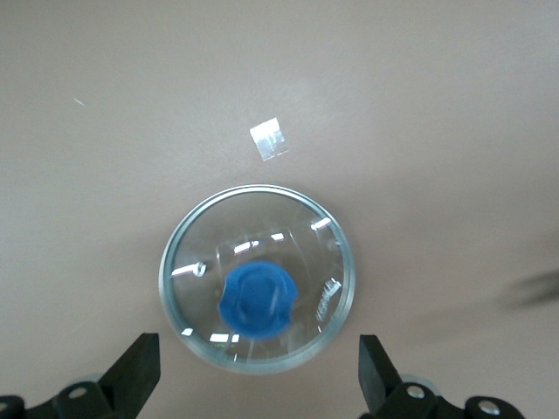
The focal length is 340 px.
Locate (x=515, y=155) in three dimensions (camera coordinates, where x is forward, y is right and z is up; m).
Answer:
(0.310, 0.216, 0.053)

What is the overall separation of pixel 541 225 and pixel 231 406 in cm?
34.0

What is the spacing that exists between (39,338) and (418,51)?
420 mm

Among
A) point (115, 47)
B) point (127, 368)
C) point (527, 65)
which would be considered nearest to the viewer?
point (127, 368)

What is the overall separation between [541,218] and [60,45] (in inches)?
17.77

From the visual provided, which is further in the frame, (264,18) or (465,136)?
(465,136)

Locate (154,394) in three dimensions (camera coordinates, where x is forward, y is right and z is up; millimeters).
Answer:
(310, -118, -168)

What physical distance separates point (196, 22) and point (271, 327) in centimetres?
25.4

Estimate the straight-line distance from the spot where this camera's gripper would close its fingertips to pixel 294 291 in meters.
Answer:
0.099

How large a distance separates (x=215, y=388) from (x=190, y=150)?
219mm

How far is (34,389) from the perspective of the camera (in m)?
0.302

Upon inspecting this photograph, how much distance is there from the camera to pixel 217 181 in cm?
29.4

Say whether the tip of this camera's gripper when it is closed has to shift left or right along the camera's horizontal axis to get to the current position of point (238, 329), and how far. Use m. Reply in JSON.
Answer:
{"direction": "left", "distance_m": 0.023}

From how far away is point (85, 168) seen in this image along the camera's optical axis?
0.285 m

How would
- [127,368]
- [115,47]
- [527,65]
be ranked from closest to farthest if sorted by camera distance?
[127,368]
[115,47]
[527,65]

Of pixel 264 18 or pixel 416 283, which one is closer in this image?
pixel 264 18

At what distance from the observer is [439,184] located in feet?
1.009

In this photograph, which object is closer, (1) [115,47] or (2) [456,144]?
(1) [115,47]

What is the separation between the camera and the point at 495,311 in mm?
324

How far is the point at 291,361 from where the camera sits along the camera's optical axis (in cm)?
31.5

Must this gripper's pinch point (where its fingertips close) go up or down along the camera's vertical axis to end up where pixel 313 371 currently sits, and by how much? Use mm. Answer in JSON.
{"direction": "down", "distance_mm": 87}

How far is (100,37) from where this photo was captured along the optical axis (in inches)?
10.85

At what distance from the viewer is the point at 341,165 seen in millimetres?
300

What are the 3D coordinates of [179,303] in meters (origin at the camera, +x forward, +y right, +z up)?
(0.302, -0.092, -0.081)

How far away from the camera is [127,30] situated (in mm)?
276

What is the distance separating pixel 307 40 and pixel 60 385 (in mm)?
376

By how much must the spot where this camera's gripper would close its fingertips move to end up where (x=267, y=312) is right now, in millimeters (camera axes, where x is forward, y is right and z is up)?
(87, 0, -11)
